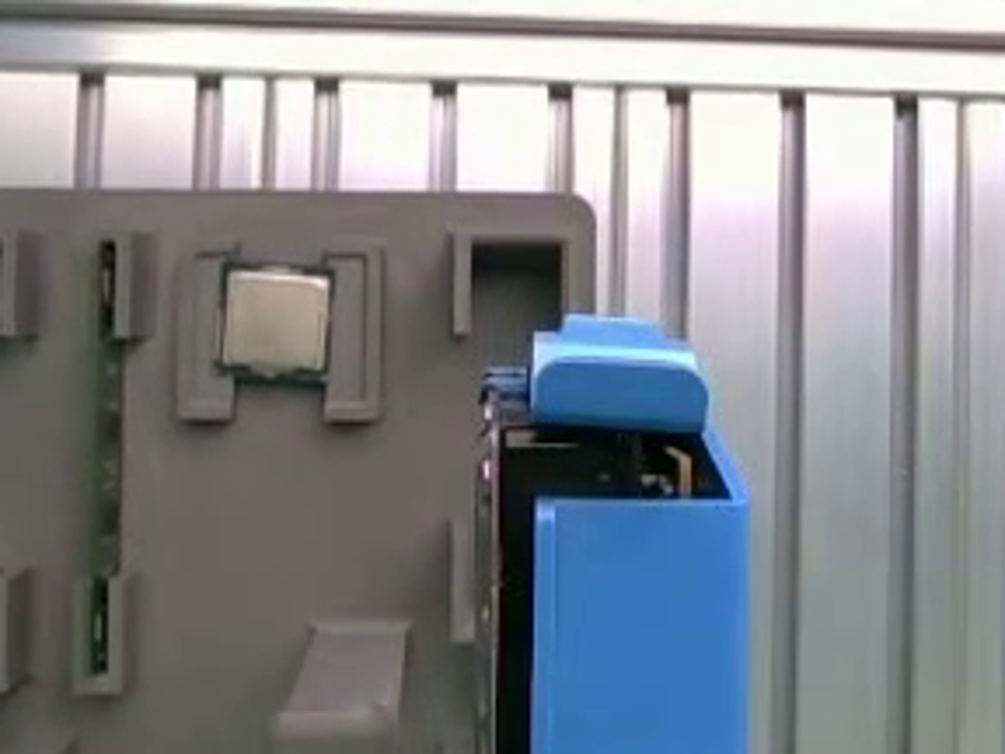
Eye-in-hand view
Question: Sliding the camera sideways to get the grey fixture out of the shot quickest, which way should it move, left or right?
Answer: right

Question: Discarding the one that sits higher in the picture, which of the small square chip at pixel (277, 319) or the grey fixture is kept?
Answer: the grey fixture

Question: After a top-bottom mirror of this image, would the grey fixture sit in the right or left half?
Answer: left

